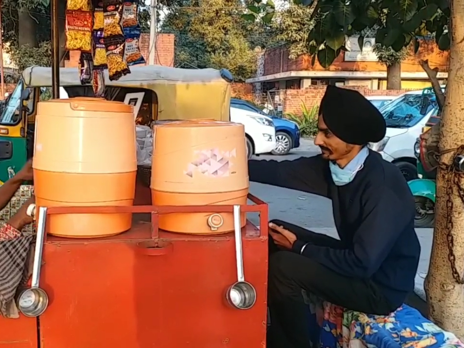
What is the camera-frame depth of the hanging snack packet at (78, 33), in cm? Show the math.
Opposite edges: (78, 10), (78, 50)
Real size across the view: about 23.8 cm
Apparent size = 50 - 10 = 40 px
Focal length: about 520 px
Distance = focal length * real size / apparent size = 520 * 23.8 / 40 = 309.4 cm
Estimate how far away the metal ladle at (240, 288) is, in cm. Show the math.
Opposite edges: (240, 206), (239, 309)
Real size across the view: about 33.1 cm
Apparent size = sqrt((240 - 239)^2 + (309 - 206)^2) = 103 px
Distance = focal length * real size / apparent size = 520 * 33.1 / 103 = 167.1 cm
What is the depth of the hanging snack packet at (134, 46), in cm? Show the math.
Opposite edges: (129, 27), (135, 65)
Real size across the view: about 24.4 cm
Apparent size = sqrt((135 - 129)^2 + (65 - 27)^2) = 38 px
Distance = focal length * real size / apparent size = 520 * 24.4 / 38 = 333.9 cm
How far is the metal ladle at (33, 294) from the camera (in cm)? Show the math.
Opposite edges: (40, 208), (39, 315)
Real size across the view: about 32.9 cm
Apparent size = sqrt((40 - 39)^2 + (315 - 208)^2) = 107 px
Distance = focal length * real size / apparent size = 520 * 32.9 / 107 = 159.9 cm
